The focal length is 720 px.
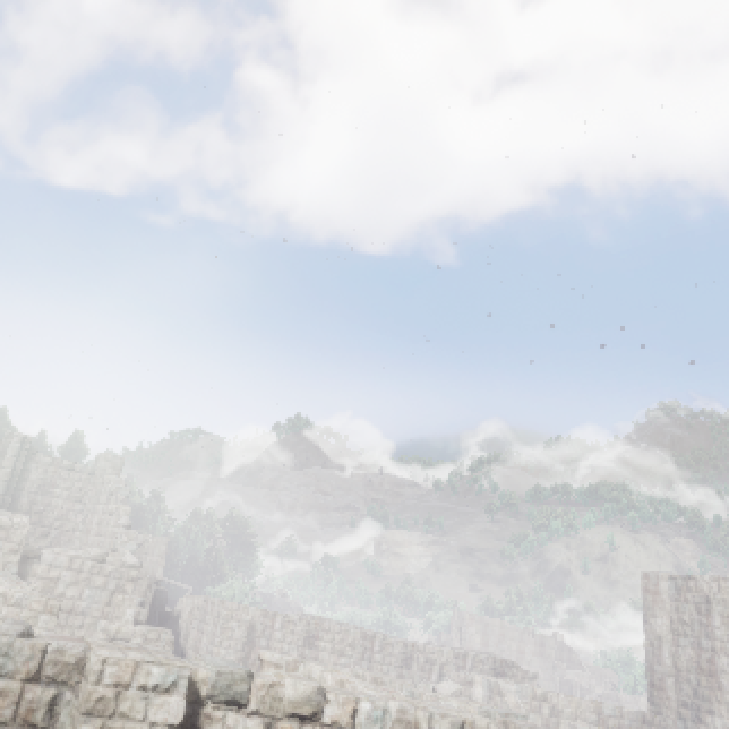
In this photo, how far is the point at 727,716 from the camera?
36.3m

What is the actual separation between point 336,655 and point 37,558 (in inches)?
581

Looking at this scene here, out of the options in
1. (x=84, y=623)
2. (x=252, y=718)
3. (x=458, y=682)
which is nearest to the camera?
(x=252, y=718)

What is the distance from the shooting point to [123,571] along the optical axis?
29.1 meters

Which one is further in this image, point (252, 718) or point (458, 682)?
point (458, 682)

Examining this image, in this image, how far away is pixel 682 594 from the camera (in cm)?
3923

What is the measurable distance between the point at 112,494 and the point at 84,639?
24928mm

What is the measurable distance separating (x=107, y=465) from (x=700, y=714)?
29.2 m

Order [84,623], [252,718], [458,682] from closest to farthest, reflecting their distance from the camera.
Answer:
[252,718]
[84,623]
[458,682]

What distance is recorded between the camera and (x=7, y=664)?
30.2 ft

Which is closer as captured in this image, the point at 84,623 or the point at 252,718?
the point at 252,718

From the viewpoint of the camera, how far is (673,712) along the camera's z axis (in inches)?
1515

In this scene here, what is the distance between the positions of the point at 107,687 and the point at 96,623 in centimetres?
2085

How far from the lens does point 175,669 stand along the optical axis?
9984 mm

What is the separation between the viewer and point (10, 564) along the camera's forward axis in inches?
1046

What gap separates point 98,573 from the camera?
93.6 feet

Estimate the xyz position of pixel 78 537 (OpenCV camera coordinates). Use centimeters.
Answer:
(-1471, 853, 3667)

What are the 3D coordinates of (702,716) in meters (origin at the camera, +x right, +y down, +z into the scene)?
(13.86, 14.49, 37.36)

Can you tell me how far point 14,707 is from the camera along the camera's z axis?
920 cm

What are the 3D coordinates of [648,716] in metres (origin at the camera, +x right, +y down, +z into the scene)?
(11.90, 14.98, 38.11)

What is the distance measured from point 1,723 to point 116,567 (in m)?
20.9

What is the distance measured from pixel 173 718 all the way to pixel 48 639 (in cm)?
188
